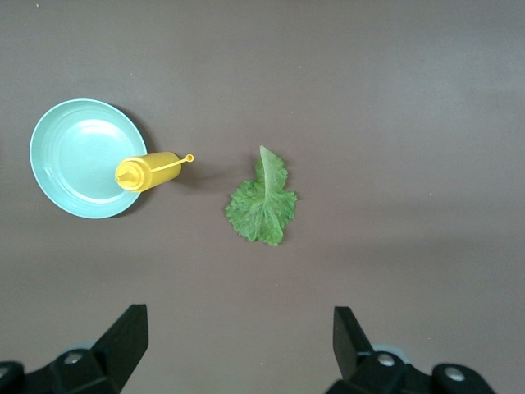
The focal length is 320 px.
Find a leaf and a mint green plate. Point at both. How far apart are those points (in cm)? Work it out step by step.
Leaf: pixel (259, 211), depth ~ 55.0 cm
Mint green plate: pixel (83, 137), depth ~ 53.4 cm
Difference in the image plane ~ 32.4 cm
Depth difference = 55.0 - 53.4 = 1.6 cm
Total distance = sqrt(difference in the image plane**2 + depth difference**2) = sqrt(32.4**2 + 1.6**2) = 32.4 cm
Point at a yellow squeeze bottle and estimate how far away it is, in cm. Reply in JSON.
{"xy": [139, 172], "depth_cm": 40.0}
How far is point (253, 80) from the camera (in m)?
0.519
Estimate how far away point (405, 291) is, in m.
0.587
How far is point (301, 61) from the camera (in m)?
0.512
